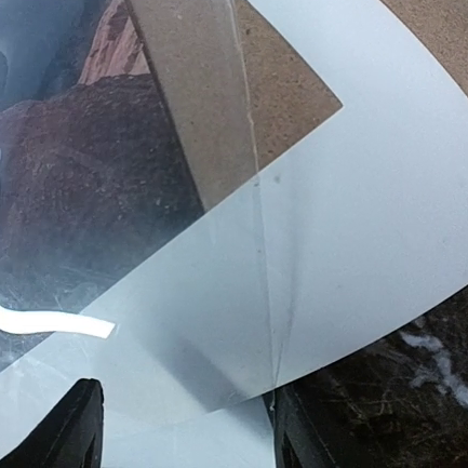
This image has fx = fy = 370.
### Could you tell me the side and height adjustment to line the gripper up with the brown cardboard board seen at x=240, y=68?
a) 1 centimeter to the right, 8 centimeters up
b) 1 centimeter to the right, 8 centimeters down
a) 1 centimeter to the right, 8 centimeters up

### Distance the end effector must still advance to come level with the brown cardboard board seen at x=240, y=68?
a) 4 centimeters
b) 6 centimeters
a) 4 centimeters

